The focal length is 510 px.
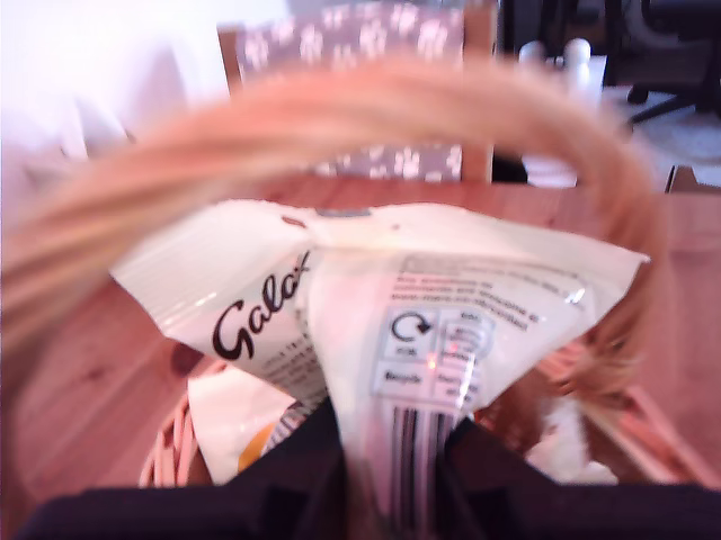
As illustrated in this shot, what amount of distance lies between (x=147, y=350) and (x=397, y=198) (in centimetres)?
28.9

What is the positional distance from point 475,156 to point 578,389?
1.313 feet

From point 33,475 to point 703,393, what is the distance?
1.418ft

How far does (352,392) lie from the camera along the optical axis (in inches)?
3.43

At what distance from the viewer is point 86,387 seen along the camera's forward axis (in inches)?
15.72

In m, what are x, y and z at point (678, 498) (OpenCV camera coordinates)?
(0.033, 0.024, 0.055)

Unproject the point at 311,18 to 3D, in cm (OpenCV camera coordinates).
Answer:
(-6.1, -27.9, 55.3)

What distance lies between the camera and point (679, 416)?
0.986 feet

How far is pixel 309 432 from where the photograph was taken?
96 millimetres

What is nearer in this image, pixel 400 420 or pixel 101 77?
pixel 400 420

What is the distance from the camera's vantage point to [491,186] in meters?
0.541

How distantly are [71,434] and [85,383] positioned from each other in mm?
50

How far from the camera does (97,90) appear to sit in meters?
0.551

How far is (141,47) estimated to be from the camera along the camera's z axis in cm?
59.3

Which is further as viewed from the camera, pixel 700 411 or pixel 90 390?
pixel 90 390

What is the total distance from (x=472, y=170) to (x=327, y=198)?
164mm

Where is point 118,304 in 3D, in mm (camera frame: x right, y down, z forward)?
(-233, 26, 479)

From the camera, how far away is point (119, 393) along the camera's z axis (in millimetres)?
388

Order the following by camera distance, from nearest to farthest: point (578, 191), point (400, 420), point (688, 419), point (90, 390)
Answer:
point (400, 420) → point (688, 419) → point (90, 390) → point (578, 191)

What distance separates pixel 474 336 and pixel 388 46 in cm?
50.0

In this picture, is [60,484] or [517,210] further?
[517,210]

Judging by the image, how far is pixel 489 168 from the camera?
1.815 feet

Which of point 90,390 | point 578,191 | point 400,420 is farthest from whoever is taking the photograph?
point 578,191
